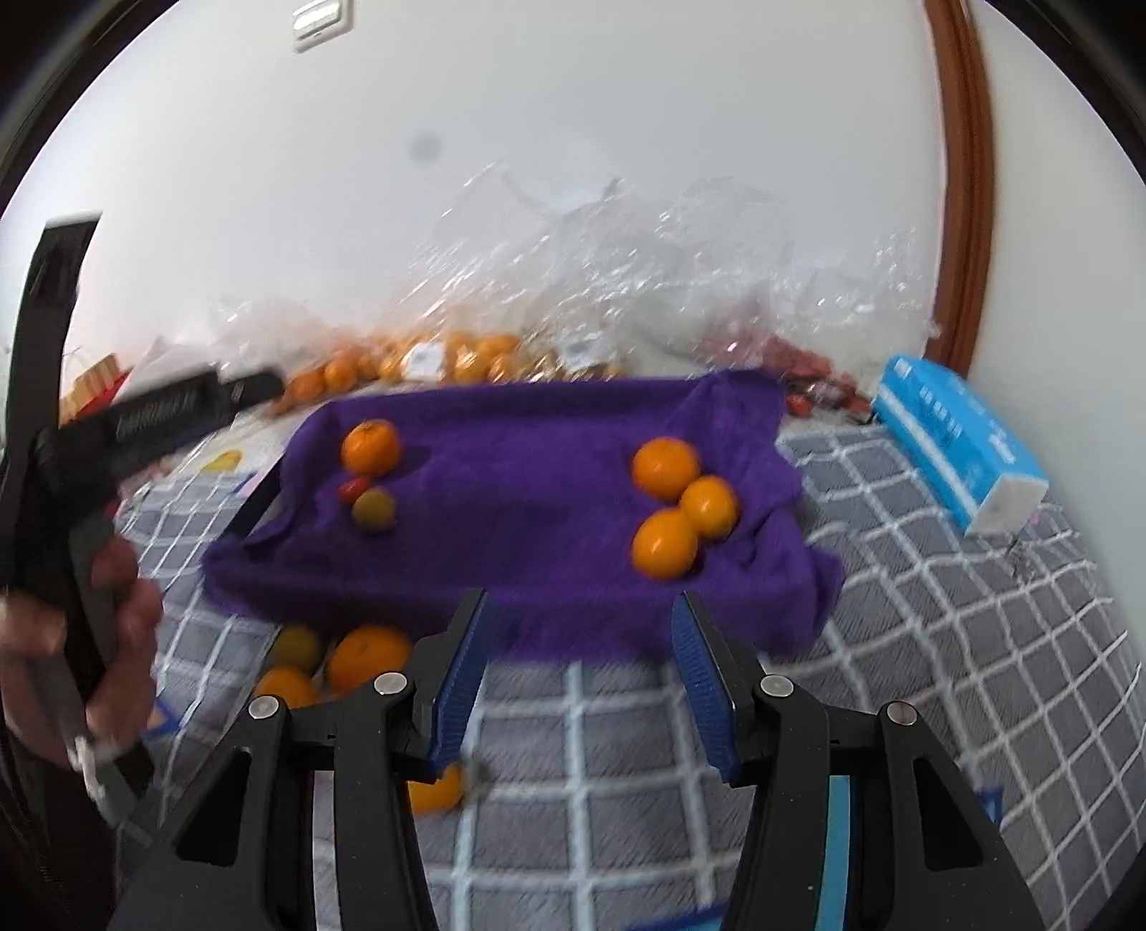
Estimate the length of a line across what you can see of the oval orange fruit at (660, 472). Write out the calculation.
True size ≈ 3.9 cm
Opposite edges: (644, 491), (686, 442)
Size in pixels = √((686 - 644)² + (491 - 442)²) = 65 px
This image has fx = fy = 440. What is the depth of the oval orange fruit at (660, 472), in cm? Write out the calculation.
Depth = focal length × true size / size in pixels = 440 × 3.9 / 65 = 26.4 cm
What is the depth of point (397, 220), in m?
0.41
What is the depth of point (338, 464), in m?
0.31
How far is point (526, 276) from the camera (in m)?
0.40
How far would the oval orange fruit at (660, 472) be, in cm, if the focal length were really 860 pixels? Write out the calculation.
Depth = focal length × true size / size in pixels = 860 × 3.9 / 65 = 51.6 cm
